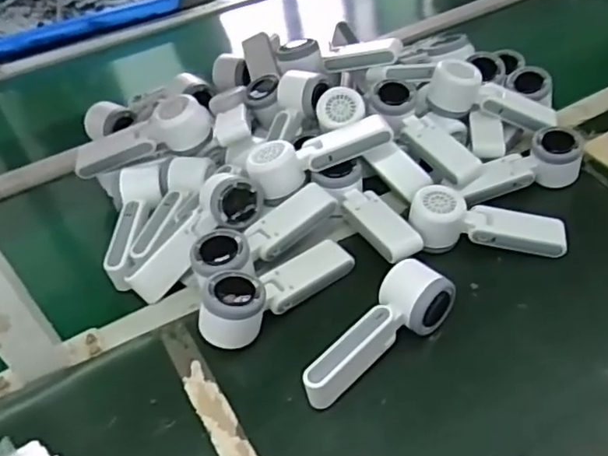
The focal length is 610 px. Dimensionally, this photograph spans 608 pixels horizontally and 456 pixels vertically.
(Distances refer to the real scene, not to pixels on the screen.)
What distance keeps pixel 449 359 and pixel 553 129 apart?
0.318 m

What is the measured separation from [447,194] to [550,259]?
12.7 centimetres

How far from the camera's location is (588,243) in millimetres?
614

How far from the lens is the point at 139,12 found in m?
1.164

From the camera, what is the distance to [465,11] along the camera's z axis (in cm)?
105.0

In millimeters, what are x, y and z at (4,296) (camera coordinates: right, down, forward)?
(-244, 56, 523)

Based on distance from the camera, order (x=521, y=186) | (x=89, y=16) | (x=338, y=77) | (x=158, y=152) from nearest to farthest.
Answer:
(x=521, y=186) → (x=158, y=152) → (x=338, y=77) → (x=89, y=16)

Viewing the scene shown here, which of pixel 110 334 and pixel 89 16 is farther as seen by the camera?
pixel 89 16

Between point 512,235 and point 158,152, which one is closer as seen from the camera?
point 512,235

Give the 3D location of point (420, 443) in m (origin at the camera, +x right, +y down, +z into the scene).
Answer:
(0.097, 0.179, 0.499)

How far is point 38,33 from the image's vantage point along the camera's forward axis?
1.115 m

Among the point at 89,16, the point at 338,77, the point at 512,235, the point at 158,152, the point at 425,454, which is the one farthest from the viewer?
the point at 89,16

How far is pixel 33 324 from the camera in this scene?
55.7cm

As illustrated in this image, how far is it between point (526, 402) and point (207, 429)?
275 millimetres

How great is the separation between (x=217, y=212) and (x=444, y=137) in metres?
0.275

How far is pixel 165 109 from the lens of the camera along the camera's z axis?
2.450 feet

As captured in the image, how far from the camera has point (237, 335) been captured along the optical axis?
1.915 ft

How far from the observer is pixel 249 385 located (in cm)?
56.3

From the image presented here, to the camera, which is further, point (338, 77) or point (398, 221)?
point (338, 77)

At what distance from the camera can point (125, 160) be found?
30.06 inches

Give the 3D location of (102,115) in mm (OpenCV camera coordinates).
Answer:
(-271, -152, 850)

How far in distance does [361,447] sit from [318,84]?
432 millimetres

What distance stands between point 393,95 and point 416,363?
0.334m
